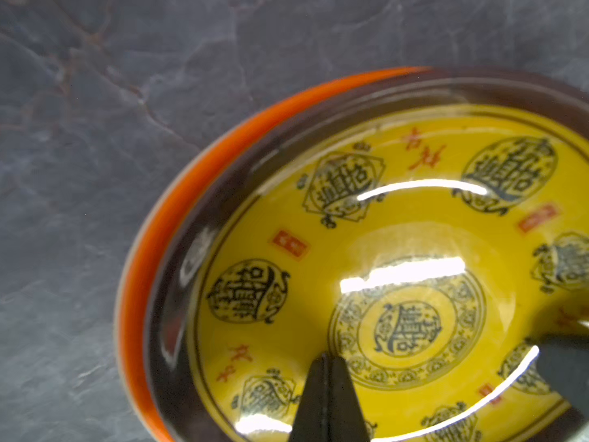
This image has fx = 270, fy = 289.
<question>What's the camera depth reading for the yellow plate located at [425, 216] in centimetres?</question>
<answer>7.8 centimetres</answer>
<question>I need the actual distance from the yellow plate located at [425, 216] to the surface at [163, 404], not the on-screen one. In centimetres, please.</question>
<answer>9.6 centimetres</answer>
<question>Give an estimate of the distance between the surface at [188, 416] and the surface at [565, 76]. In centimetres, please.</question>
<answer>16.5 centimetres</answer>
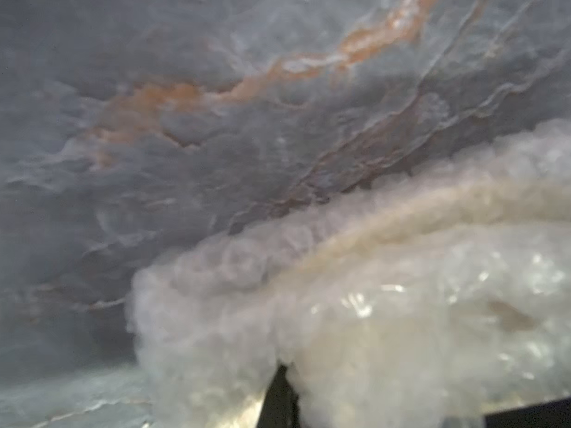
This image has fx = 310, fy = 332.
<question>What's the camera depth reading for the surface at [566, 75] in centimetres?</question>
<answer>8.8 centimetres</answer>
<question>I need the actual distance from the surface at [156, 141] to the surface at [386, 78], not the on-screen one. In centimetres, please.</question>
<answer>5.5 centimetres</answer>
<question>Give an estimate of the distance between the surface at [101, 226] and the surface at [161, 61]. In centimetres, please.</question>
<answer>3.7 centimetres</answer>
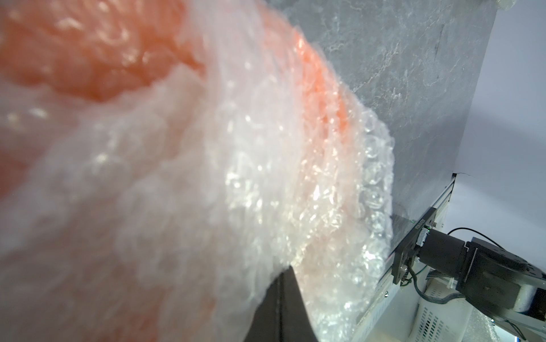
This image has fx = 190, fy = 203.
<question>What's the camera depth reading for the surface at [496, 103] in centimetres?</question>
<answer>45.0 centimetres</answer>
<question>I need the actual distance from the surface at [441, 191] to the surface at [444, 106], not the on-screen one. In centimetres, please.</question>
<answer>24.3 centimetres</answer>
<question>Give an estimate of the distance between the surface at [460, 80] and the surface at [452, 309]. In centimetres, please.</question>
<answer>55.6 centimetres</answer>
